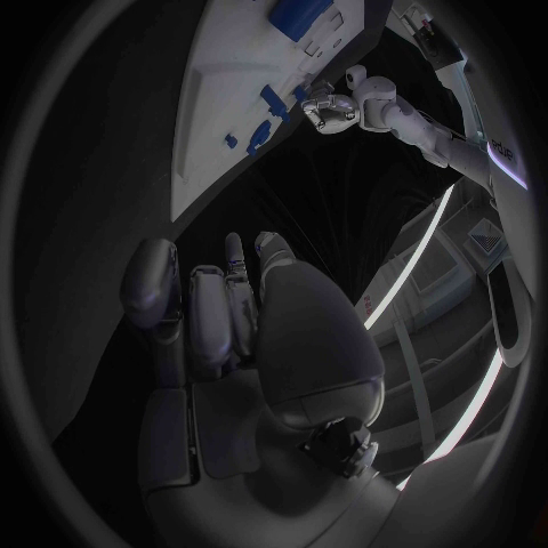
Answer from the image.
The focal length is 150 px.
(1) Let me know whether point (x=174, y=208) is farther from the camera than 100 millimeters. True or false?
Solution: True.
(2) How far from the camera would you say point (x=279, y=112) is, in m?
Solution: It's roughly 0.155 meters from the lens.
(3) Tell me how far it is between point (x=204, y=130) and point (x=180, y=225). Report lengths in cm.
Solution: About 23.0 centimeters apart.
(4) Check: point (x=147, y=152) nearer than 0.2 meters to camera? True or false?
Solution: True.
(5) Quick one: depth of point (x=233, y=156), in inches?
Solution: About 11.5 inches from the camera.
